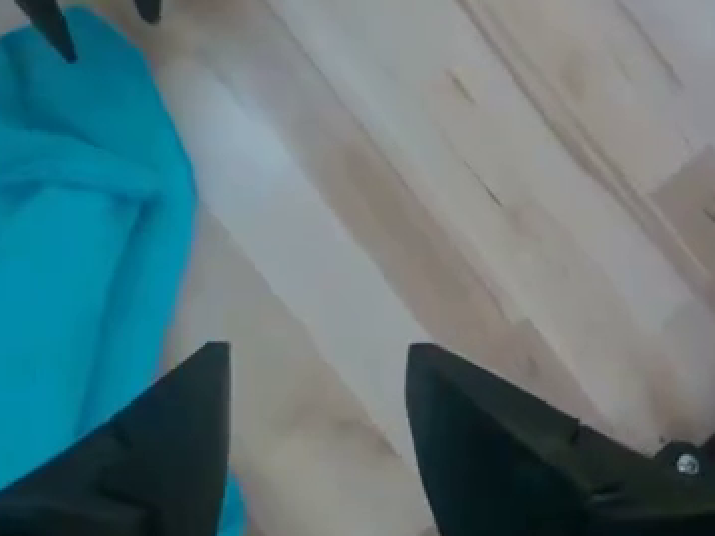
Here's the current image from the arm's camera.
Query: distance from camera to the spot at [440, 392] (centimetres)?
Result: 9.2 centimetres
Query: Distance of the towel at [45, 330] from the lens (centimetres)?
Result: 23.1 centimetres
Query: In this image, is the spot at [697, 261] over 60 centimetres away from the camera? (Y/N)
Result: N
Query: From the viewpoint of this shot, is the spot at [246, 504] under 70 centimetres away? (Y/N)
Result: Y
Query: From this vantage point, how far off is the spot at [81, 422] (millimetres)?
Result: 243 millimetres
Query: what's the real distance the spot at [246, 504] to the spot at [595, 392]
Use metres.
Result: 0.171 metres
